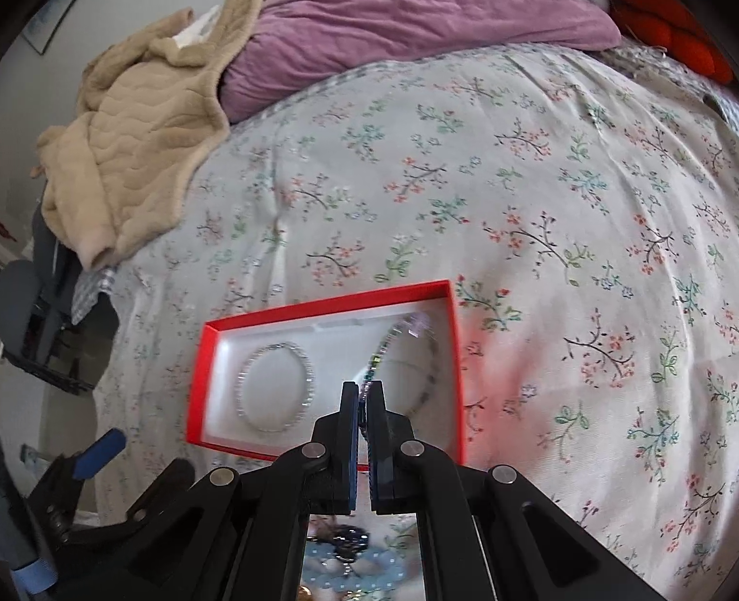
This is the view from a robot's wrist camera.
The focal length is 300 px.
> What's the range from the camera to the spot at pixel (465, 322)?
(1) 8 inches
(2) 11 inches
1
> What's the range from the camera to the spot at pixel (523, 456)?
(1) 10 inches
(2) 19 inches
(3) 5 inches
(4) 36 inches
3
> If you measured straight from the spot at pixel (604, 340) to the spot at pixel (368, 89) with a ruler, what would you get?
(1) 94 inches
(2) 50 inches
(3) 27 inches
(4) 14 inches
4
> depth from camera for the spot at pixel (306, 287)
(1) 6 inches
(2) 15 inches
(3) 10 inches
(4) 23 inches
3
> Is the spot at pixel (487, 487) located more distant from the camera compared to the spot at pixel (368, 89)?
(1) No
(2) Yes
1
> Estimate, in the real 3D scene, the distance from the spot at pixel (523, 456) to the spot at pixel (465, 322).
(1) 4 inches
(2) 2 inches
1
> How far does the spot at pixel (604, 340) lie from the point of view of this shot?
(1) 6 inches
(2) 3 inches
1
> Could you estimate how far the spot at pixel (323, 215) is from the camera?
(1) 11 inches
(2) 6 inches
1
